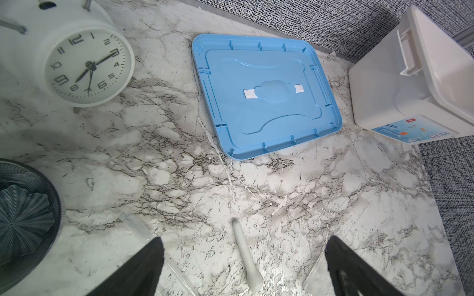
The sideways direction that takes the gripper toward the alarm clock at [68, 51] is left.
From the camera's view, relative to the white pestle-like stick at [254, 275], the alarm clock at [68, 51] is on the left.
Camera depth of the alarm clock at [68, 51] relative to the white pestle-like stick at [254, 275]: closer.
